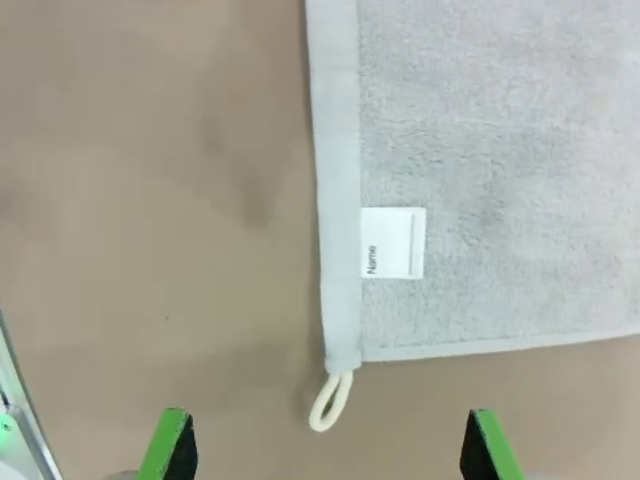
Going by the photo, to move the towel seen at (547,108) to where the white tag is, would you go right or left?

Left.

Would the white tag be too wide to fit between fingers spread 5 centimeters apart? Write 1 for yes and 0 for no.

0

Image-space vertical direction needed to move the towel seen at (547,108) onto the white tag: up or down?

Down.

